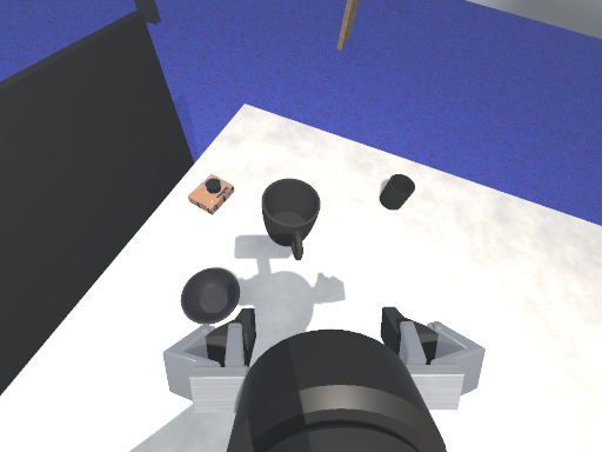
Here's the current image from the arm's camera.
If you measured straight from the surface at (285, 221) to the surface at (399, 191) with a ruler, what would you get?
267 millimetres
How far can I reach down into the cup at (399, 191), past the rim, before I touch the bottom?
55 millimetres
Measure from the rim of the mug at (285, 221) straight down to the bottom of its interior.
86 millimetres
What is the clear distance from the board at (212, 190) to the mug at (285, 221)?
94 millimetres
